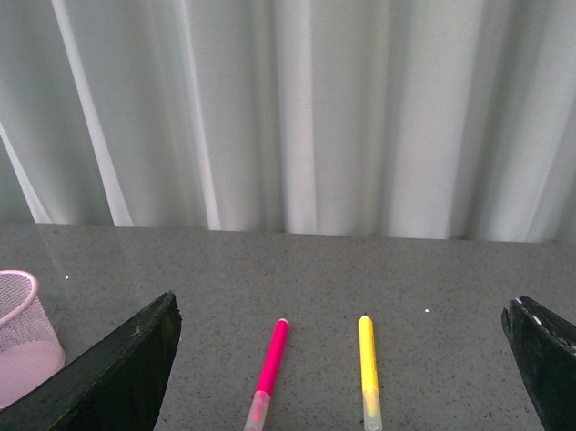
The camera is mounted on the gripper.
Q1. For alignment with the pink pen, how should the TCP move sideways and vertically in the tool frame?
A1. 51 mm left, then 252 mm down.

